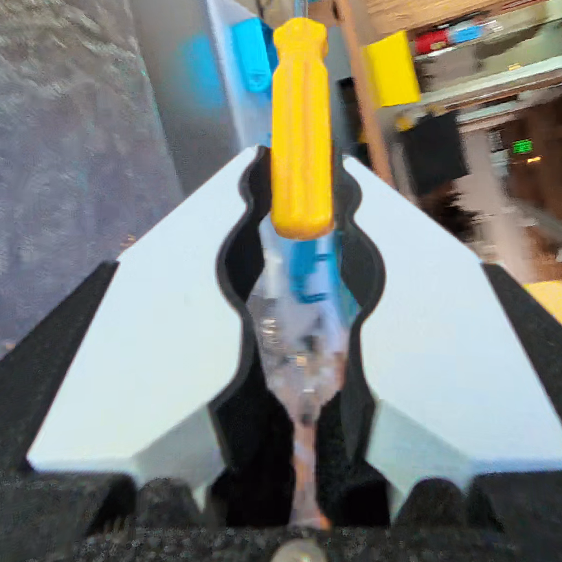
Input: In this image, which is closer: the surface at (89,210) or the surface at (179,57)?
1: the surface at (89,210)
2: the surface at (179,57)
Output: 1
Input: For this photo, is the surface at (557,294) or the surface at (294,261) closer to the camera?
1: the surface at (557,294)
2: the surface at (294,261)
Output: 2
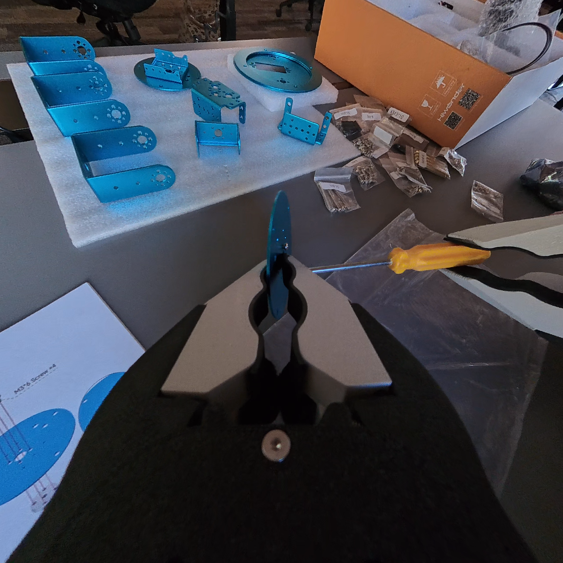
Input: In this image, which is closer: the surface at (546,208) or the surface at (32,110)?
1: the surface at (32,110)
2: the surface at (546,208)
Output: 1
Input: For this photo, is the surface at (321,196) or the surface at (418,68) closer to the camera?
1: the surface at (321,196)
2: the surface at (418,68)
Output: 1
